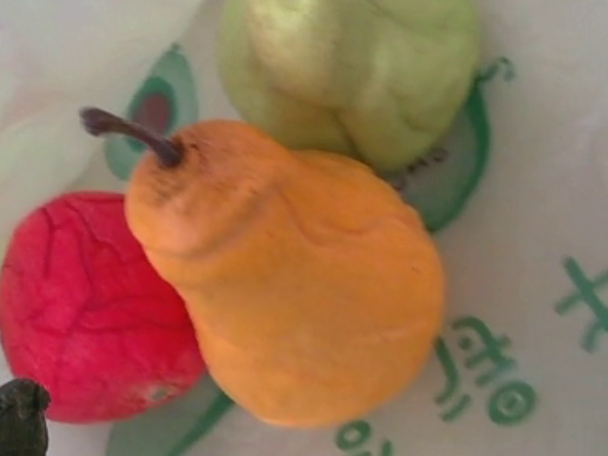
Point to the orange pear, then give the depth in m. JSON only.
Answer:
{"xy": [289, 278], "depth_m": 0.132}

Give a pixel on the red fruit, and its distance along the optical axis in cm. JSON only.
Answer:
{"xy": [91, 303], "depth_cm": 17.2}

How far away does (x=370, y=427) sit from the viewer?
0.594ft

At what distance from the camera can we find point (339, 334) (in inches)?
5.56

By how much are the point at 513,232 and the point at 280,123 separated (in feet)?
0.23

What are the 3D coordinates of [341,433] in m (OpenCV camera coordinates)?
(0.011, 0.057, 0.184)

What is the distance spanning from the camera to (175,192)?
0.409 ft

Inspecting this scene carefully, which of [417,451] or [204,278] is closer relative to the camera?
[204,278]

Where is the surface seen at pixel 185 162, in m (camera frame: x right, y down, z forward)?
(-0.023, -0.013, 0.127)

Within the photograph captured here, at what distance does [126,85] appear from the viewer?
0.26m

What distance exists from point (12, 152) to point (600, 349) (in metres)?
0.23

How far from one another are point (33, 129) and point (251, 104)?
0.15 metres

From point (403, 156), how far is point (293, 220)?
51 millimetres

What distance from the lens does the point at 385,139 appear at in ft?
0.53

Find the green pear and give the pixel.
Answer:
(356, 22)

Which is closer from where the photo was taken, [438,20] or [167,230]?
[167,230]

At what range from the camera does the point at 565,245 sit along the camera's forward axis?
172mm

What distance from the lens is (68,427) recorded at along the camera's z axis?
0.726 feet

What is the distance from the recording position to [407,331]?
146mm
